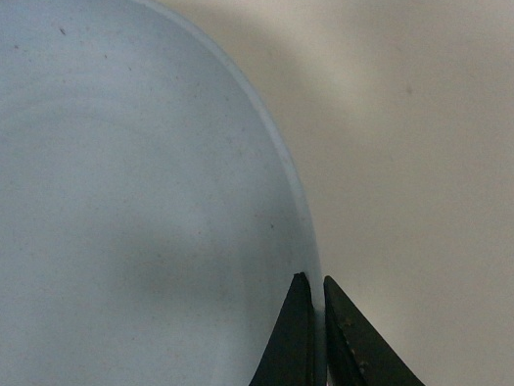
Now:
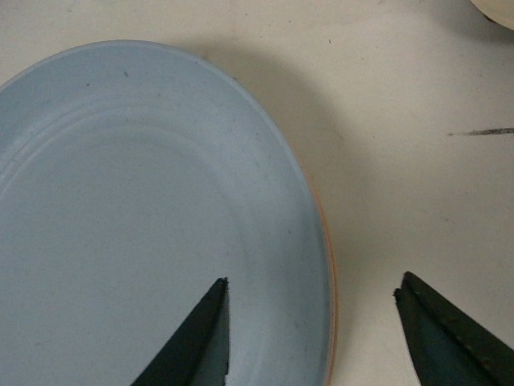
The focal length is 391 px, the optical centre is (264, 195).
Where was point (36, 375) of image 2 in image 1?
out of view
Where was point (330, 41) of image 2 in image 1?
out of view
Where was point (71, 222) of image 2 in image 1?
out of view
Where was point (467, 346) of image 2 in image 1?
on the gripper
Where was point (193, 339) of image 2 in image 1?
on the gripper
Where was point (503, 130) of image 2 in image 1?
out of view
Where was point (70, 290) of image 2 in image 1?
out of view
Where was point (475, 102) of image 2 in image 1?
out of view
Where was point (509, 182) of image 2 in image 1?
out of view
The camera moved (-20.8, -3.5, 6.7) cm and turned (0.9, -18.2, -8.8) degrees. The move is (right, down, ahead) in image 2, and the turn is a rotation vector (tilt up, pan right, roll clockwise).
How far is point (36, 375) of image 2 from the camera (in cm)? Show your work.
Same point in image 1: out of view, so can't triangulate
Depth ≈ 20.1 cm
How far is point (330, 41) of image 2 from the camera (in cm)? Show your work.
Same point in image 1: out of view, so can't triangulate
Depth ≈ 19.5 cm
